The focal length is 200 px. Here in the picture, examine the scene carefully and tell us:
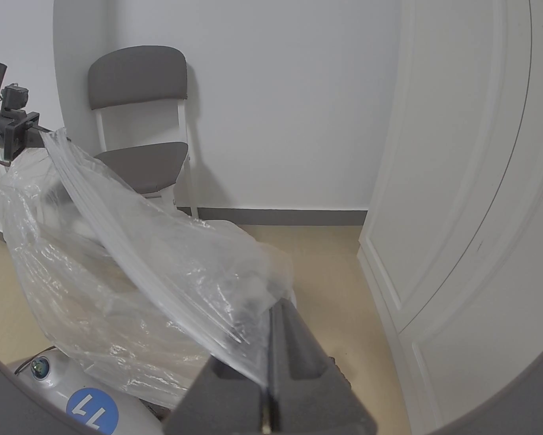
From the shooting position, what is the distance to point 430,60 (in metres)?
0.30

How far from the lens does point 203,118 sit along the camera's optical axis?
2.348ft

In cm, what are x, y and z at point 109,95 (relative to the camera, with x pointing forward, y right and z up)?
(51.8, -57.9, 42.0)

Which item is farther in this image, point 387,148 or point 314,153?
point 314,153

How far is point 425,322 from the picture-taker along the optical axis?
0.37m

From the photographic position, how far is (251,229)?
971 mm

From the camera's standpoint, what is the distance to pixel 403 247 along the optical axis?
48.8cm

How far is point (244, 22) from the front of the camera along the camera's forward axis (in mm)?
512

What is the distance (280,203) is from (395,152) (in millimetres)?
546

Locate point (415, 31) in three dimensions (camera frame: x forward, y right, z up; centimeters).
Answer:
(30.9, 36.1, 43.9)

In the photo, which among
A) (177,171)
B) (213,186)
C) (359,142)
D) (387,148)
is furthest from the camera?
(213,186)

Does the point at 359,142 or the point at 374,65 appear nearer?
the point at 374,65

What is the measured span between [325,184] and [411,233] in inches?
18.96

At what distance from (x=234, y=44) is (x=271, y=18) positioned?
6.27 inches

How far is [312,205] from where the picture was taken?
0.95m

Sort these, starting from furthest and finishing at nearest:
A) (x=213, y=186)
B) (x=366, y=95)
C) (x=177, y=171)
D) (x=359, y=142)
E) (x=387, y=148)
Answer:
(x=213, y=186)
(x=359, y=142)
(x=366, y=95)
(x=387, y=148)
(x=177, y=171)

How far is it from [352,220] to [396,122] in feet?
1.91

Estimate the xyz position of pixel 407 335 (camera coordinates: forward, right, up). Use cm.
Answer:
(42.6, 34.3, -30.5)

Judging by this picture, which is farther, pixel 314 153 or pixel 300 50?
pixel 314 153

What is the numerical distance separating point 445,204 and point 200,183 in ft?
2.89

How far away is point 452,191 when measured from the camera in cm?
31.4

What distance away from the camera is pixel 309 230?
990 millimetres

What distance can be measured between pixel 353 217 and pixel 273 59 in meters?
0.78
